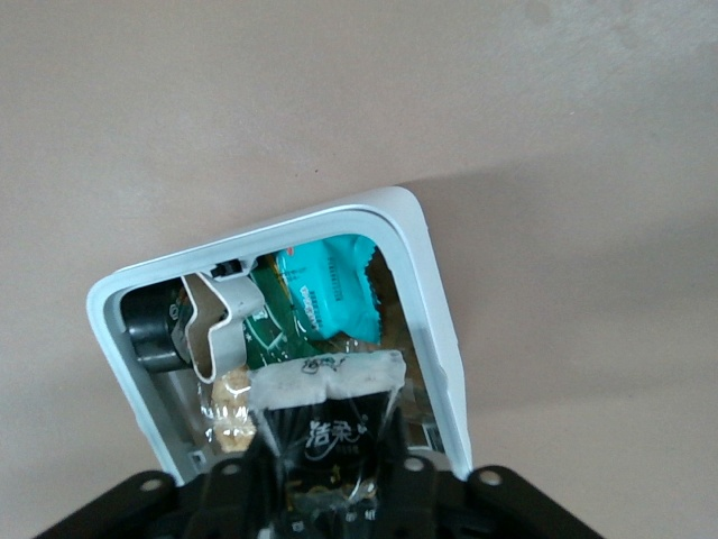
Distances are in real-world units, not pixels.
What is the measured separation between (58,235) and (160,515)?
0.994ft

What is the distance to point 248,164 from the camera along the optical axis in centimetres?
28.3

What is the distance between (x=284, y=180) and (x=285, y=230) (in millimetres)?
131

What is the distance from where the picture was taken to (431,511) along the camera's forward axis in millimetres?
90

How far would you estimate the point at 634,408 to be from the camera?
0.911 feet

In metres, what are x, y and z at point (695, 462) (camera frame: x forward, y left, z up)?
(0.280, -0.217, -0.124)

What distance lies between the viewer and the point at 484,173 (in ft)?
0.838

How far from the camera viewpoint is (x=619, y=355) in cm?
27.0

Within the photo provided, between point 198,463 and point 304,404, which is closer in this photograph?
point 304,404

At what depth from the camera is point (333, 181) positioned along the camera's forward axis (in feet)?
0.901

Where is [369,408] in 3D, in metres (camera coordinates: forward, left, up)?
(0.131, -0.002, -0.041)

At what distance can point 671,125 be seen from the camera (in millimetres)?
230

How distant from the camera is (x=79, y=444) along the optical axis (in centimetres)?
38.7

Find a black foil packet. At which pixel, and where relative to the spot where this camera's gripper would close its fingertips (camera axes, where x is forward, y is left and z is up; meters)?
(325, 417), offset (-0.036, 0.000, 0.017)

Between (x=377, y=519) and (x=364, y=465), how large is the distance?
38 mm

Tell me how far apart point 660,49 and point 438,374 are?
0.674ft

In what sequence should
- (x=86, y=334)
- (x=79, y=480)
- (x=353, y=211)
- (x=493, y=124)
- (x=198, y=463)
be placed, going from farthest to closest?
(x=79, y=480), (x=86, y=334), (x=493, y=124), (x=198, y=463), (x=353, y=211)

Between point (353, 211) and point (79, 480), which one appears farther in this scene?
point (79, 480)
